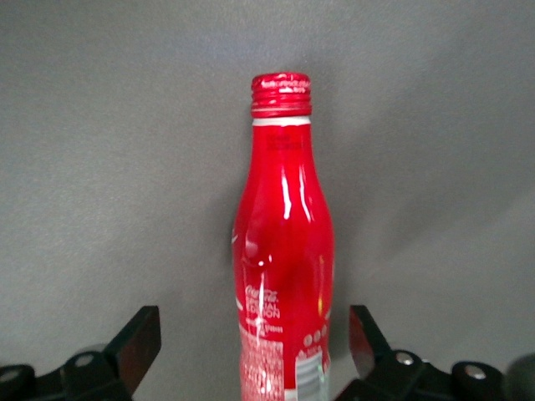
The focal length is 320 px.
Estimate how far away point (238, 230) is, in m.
0.157
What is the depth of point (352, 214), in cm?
18.9
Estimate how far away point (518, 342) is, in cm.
21.9
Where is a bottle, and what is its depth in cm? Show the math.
Position in the image: (282, 237)
Opposite edges: (232, 236), (333, 236)
Size in the image = 333 - 232 = 101 px
Physical size ≈ 5.0 cm
Distance from the camera = focal length * physical size / size in the image = 320 * 5.0 / 101 = 15.8 cm
